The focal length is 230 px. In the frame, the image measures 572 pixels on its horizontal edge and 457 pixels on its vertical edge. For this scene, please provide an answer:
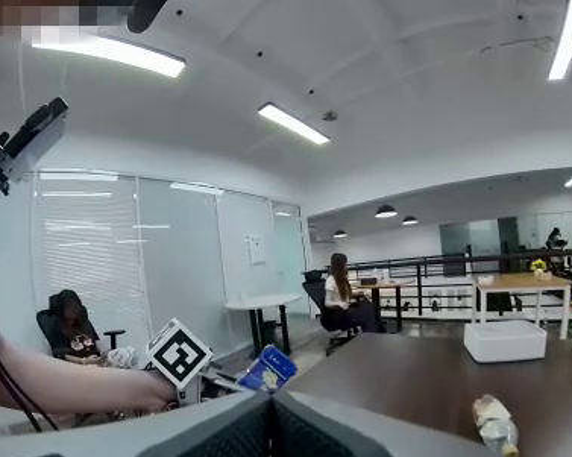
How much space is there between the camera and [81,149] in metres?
2.042

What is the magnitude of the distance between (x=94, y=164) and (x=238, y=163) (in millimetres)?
2133

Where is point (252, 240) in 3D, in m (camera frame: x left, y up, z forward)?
(0.531, -0.187, 3.660)

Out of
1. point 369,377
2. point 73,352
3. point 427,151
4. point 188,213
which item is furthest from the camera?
point 427,151

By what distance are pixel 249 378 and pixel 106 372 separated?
0.211 m

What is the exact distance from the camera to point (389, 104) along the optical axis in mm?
3733

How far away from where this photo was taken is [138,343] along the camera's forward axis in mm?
2010

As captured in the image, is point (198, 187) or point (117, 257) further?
point (198, 187)

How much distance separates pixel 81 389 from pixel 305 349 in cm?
304.8

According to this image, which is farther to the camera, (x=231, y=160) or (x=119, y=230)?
(x=231, y=160)

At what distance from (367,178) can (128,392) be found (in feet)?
14.380

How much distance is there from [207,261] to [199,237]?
13.42 inches

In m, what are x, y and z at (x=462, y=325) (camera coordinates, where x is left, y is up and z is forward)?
(-2.677, -1.304, 2.793)

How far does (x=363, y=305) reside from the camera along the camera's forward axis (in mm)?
2466

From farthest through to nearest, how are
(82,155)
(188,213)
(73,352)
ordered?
(188,213) → (82,155) → (73,352)

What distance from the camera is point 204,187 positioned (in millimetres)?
3169

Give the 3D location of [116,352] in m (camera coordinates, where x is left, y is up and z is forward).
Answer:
(1.385, -0.945, 1.389)

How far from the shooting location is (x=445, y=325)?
2929mm

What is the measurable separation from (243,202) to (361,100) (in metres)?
2.565

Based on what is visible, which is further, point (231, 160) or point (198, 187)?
point (231, 160)

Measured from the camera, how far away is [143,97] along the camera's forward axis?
2.603m

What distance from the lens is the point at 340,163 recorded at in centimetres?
442.3

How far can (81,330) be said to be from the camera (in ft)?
4.599
